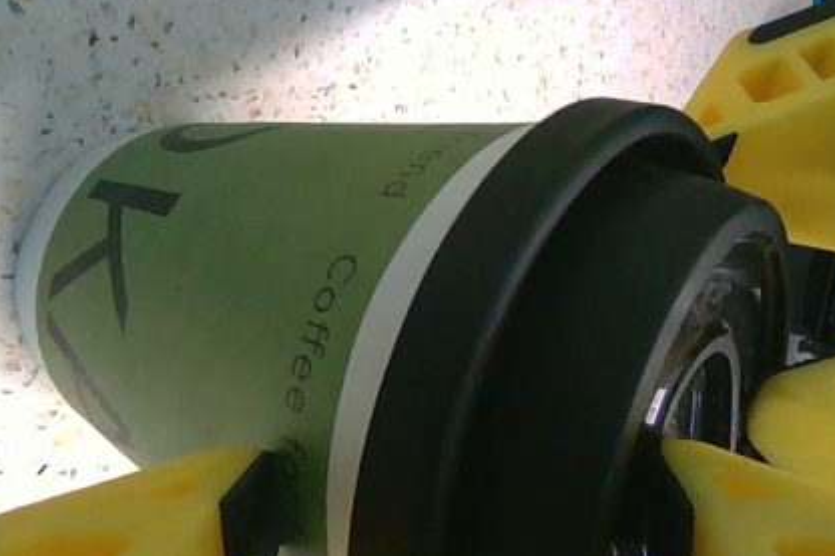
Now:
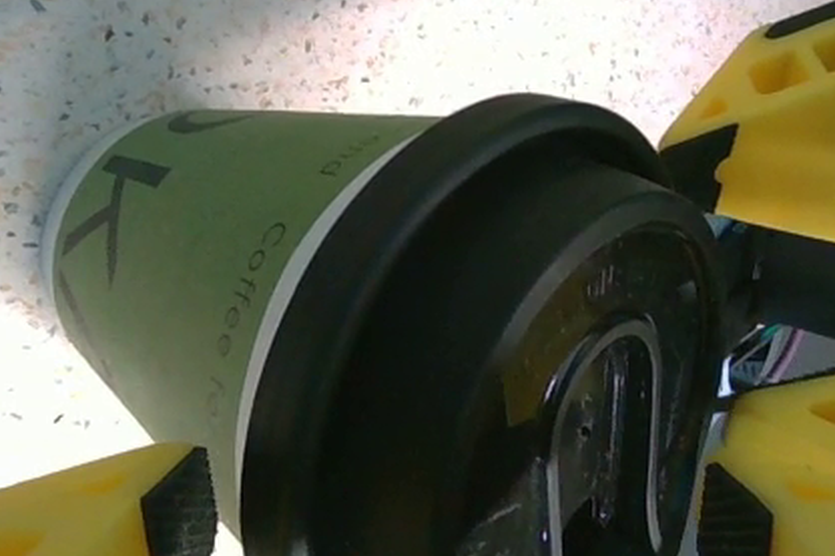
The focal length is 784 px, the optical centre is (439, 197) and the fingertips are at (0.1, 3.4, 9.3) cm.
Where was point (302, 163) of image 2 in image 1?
[355, 184]
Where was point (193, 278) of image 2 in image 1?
[240, 321]
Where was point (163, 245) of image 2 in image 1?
[190, 283]
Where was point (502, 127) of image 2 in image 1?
[604, 132]
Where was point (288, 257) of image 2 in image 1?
[370, 293]
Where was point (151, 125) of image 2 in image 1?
[142, 141]
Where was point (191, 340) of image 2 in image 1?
[248, 394]
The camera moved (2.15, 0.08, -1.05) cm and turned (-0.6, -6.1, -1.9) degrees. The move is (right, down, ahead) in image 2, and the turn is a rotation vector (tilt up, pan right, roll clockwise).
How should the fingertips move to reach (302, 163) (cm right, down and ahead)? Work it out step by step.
In image 1: (355, 184)
Lens distortion: small
With the camera's turn undone = (355, 184) rotated by (0.6, 6.1, 1.9) degrees = (439, 174)
Parallax in x = 439 − 302 = 137 px
Pixels from centre = 439 − 439 = 0 px
Depth = (focal length × move right − pixels from centre × move ahead) / parallax = (784 × 2.15 − 0 × (-1.05)) / 137 = (1685.6 − 0) / 137 = 1685.6 / 137 = 12.3 cm
Right of the camera = (x − centre x) × depth / focal length = (302 − 439) × 12.3 / 784 = -2.1 cm
Down from the camera = (y − centre y) × depth / focal length = (163 − 197) × 12.3 / 784 = -0.5 cm
From the fingertips = (right, down, depth) − fingertips = (-2.1, -0.5, 12.3) − (0.1, 3.4, 9.3) = (-2.2, -3.9, 3.0) cm
Between the fingers? no
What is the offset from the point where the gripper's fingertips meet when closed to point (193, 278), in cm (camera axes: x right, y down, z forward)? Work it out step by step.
In image 1: (240, 321)
Lens distortion: small
With the camera's turn undone = (240, 321) rotated by (0.6, 6.1, 1.9) degrees = (323, 305)
Parallax in x = 323 − 193 = 130 px
Pixels from centre = 323 − 439 = -116 px
Depth = (focal length × move right − pixels from centre × move ahead) / parallax = (784 × 2.15 − (-116) × (-1.05)) / 130 = (1685.6 − 121.8) / 130 = 1563.8 / 130 = 12.0 cm
Right of the camera = (x − centre x) × depth / focal length = (193 − 439) × 12.0 / 784 = -3.8 cm
Down from the camera = (y − centre y) × depth / focal length = (278 − 197) × 12.0 / 784 = 1.2 cm
From the fingertips = (right, down, depth) − fingertips = (-3.8, 1.2, 12.0) − (0.1, 3.4, 9.3) = (-3.9, -2.2, 2.7) cm
Between the fingers? no
